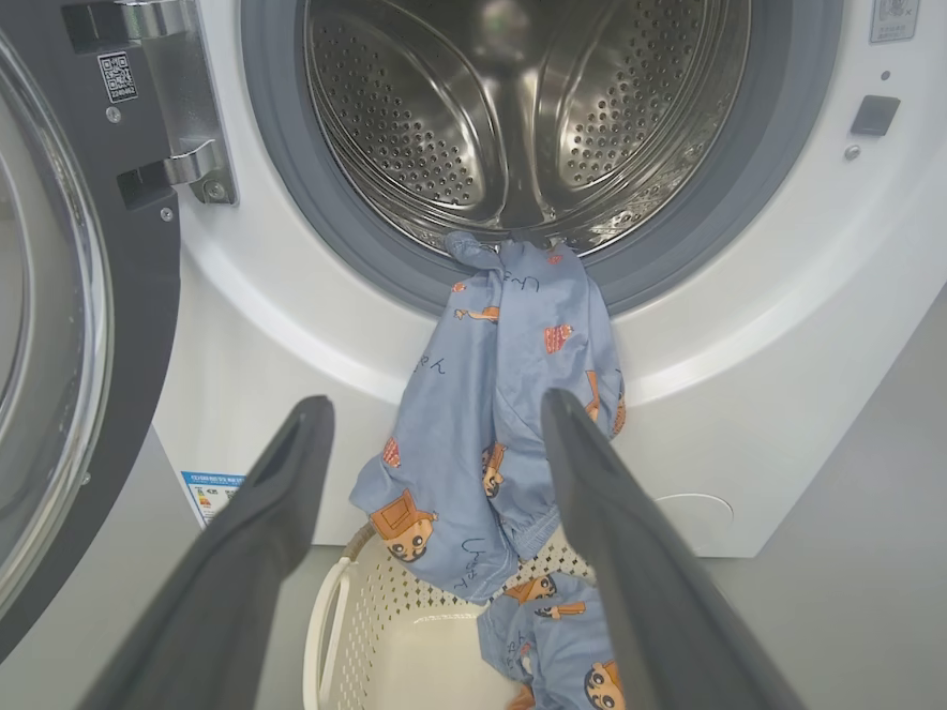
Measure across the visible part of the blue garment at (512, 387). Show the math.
Physical size ≈ 26.7 cm
Endpoints: (437, 586), (565, 251)
Apparent size = sqrt((565 - 437)^2 + (586 - 251)^2) = 359 px
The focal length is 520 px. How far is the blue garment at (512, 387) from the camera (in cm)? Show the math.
Depth = focal length * physical size / apparent size = 520 * 26.7 / 359 = 38.7 cm
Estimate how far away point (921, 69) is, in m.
0.272
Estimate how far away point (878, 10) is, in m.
0.258
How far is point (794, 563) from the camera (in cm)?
56.5
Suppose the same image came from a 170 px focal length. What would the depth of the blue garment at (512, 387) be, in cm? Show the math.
Depth = focal length * physical size / apparent size = 170 * 26.7 / 359 = 12.6 cm
